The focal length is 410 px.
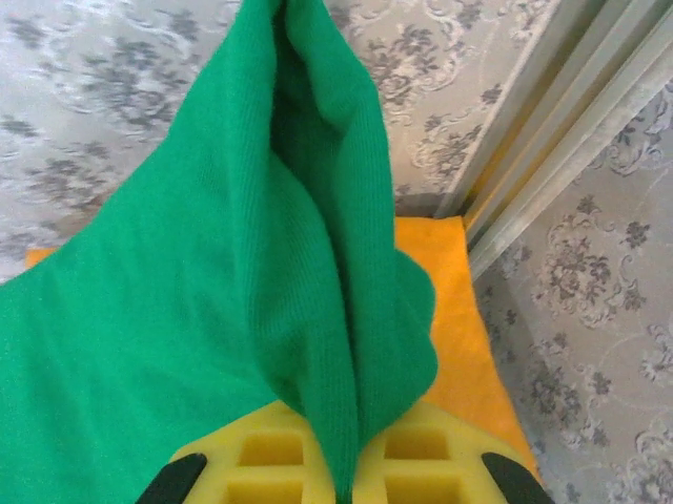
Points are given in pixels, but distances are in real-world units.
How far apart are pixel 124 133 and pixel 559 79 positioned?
0.688 ft

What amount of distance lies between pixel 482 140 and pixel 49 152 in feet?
0.771

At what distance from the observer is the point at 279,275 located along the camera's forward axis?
0.071m

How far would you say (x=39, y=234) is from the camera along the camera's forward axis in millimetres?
260

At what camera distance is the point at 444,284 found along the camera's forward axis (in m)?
0.274

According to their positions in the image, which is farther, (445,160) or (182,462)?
(445,160)

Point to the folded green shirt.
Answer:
(211, 316)

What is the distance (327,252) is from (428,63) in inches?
6.02

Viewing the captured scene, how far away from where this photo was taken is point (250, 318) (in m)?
0.069

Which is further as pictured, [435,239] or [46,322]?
[435,239]

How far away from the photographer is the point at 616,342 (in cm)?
20.6

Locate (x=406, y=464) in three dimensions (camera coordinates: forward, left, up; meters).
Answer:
(0.060, -0.010, -0.031)

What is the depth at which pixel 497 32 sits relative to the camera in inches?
7.08

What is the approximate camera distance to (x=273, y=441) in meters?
0.071

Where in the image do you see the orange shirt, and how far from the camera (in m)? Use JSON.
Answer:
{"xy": [454, 305], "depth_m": 0.271}

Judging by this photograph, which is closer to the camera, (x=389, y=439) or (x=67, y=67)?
(x=389, y=439)

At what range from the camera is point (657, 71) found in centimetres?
16.4

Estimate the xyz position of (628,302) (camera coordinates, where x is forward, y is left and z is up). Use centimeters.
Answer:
(19.7, -14.0, -2.4)
